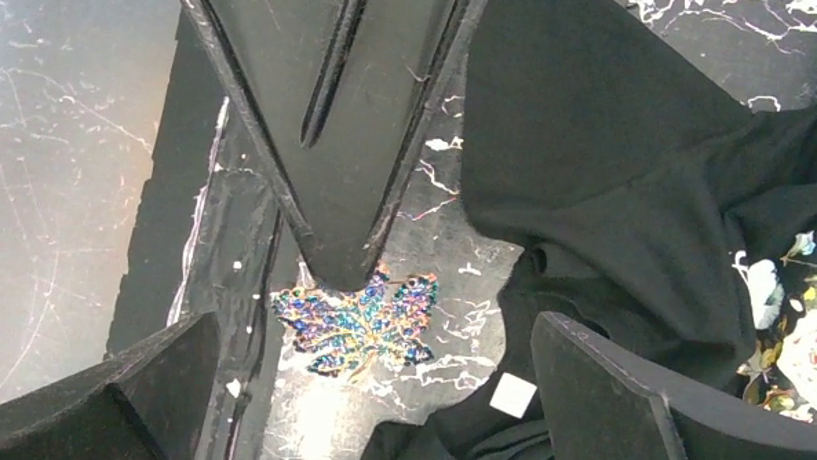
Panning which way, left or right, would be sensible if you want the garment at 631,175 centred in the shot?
right

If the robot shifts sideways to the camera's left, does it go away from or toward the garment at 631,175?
away from

